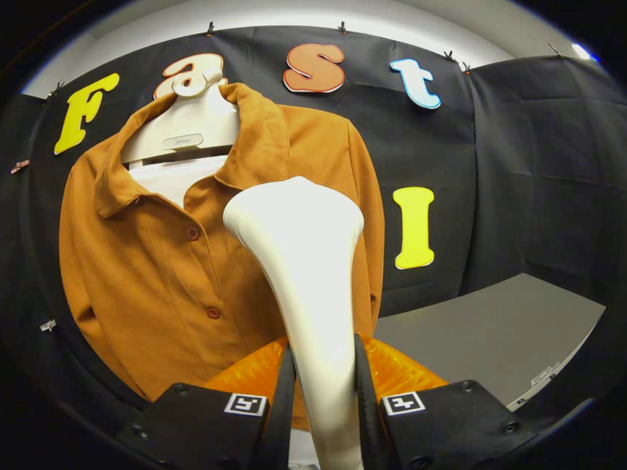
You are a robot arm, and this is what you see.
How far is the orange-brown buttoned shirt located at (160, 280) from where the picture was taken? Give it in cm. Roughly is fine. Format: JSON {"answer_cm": 21}
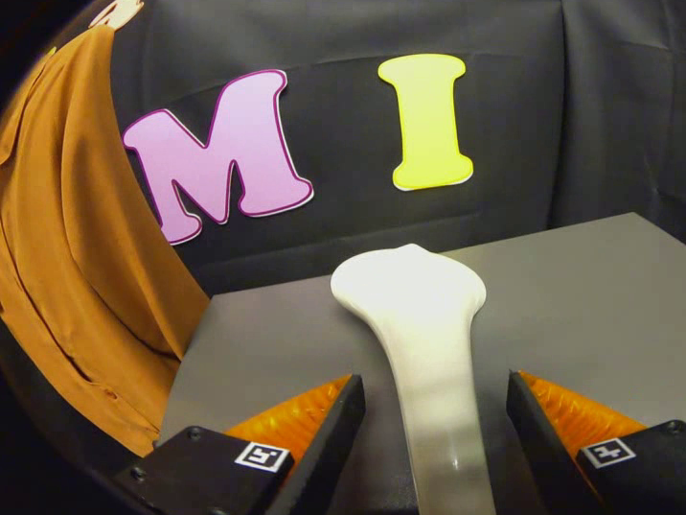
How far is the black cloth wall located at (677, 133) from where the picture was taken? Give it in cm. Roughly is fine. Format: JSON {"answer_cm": 32}
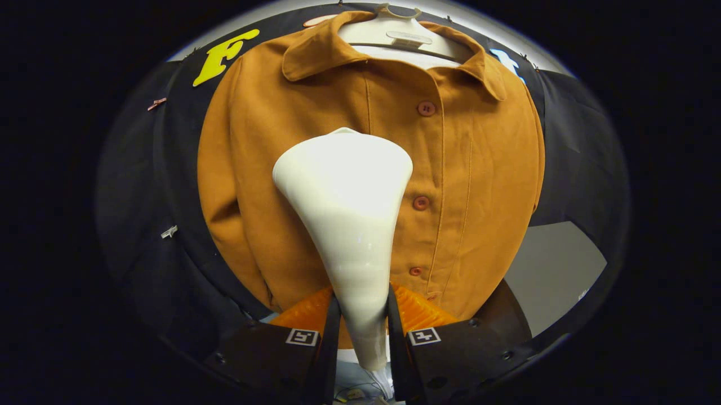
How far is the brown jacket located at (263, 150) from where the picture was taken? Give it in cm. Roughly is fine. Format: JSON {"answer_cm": 13}
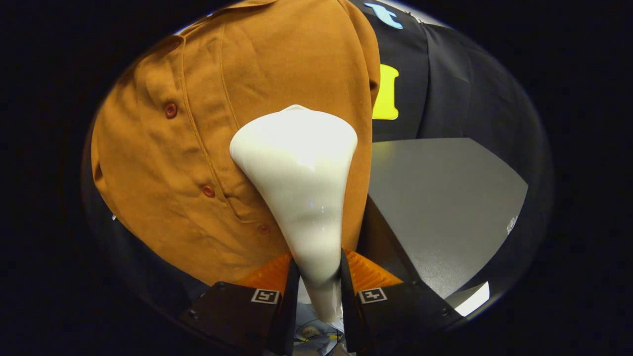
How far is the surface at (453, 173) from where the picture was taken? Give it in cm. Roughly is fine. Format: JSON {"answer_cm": 23}
